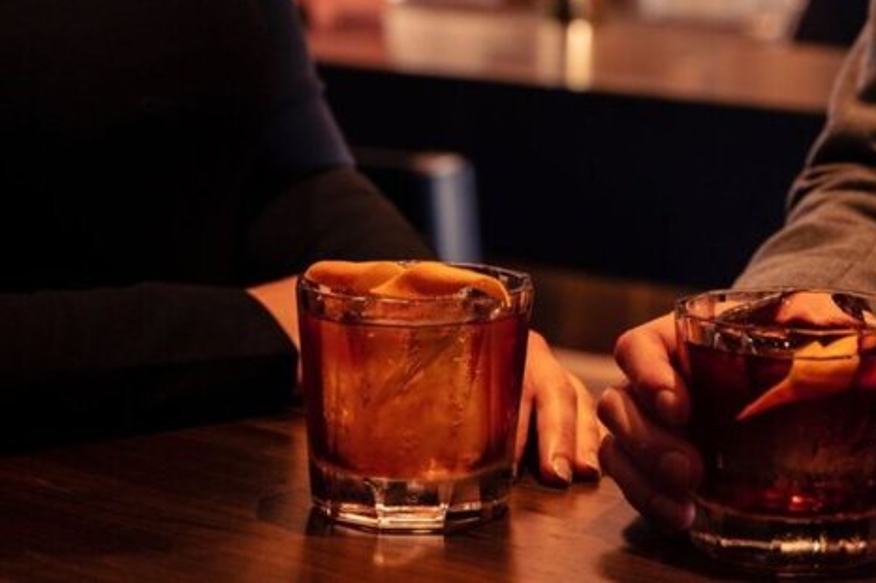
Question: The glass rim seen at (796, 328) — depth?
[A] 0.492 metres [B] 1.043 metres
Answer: B

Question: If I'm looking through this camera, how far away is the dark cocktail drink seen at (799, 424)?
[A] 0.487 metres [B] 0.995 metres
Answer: B

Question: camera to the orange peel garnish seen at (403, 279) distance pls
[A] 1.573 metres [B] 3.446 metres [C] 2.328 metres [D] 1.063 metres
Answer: D

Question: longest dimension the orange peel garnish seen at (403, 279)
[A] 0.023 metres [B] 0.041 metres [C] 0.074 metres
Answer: C

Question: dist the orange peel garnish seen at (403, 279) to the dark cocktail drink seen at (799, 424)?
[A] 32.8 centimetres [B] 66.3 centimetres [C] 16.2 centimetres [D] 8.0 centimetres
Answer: C

